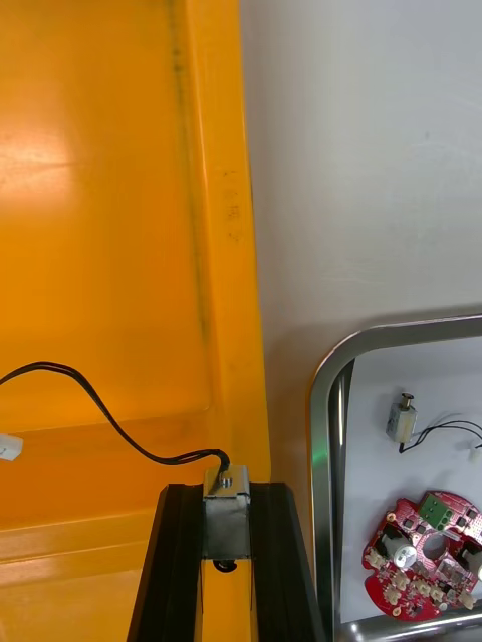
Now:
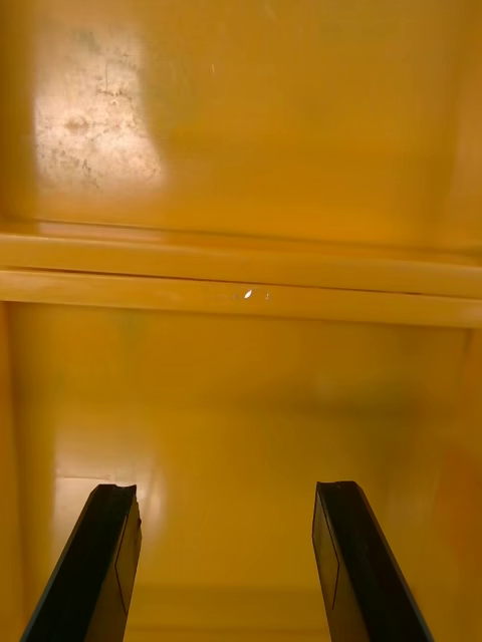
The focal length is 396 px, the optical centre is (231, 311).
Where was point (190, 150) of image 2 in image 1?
out of view
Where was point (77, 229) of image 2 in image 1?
out of view
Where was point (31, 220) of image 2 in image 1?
out of view
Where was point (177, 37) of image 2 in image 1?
out of view
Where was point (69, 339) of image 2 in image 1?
out of view
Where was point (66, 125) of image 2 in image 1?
out of view
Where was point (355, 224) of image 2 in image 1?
[56, 410]
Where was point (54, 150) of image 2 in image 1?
out of view
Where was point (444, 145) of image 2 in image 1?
[130, 313]
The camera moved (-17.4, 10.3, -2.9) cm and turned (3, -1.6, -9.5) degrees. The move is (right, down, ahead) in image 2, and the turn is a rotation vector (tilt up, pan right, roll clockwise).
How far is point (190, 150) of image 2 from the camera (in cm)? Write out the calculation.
Same point in image 1: out of view, so can't triangulate
Depth by eye ≈ 23.1 cm
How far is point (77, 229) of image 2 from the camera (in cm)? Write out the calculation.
Same point in image 1: out of view, so can't triangulate
Depth by eye ≈ 23.3 cm
